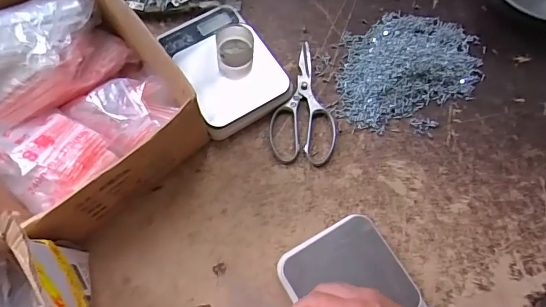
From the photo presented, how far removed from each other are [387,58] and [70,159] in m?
0.478

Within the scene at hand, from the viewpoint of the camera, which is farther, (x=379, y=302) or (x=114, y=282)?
(x=114, y=282)

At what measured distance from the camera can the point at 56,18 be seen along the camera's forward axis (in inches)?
21.06

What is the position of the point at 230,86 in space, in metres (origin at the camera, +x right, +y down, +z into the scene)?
(-0.064, -0.101, 0.624)

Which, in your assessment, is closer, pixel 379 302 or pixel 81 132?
pixel 379 302

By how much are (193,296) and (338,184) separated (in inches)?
9.82

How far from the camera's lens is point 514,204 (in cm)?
60.6

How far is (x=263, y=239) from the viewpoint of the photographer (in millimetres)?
567

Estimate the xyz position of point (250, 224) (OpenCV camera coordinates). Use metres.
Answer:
(-0.031, 0.098, 0.574)

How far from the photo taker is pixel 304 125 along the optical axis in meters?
0.626

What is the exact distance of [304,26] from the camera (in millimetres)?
695

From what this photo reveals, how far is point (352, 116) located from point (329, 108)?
0.124 ft

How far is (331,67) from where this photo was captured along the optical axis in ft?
2.197

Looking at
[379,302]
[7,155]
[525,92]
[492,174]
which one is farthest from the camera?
[525,92]

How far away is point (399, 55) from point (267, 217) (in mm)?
323

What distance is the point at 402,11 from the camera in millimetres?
714

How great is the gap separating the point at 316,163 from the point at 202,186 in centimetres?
16.8

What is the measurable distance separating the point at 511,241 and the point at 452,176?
0.118 meters

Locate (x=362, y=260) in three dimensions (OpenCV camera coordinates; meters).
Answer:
(0.113, 0.136, 0.527)

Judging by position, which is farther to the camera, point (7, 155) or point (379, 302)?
point (7, 155)

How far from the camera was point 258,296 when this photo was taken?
538mm

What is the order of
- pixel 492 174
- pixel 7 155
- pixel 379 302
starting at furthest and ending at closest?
pixel 492 174
pixel 7 155
pixel 379 302

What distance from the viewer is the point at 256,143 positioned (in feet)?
2.017
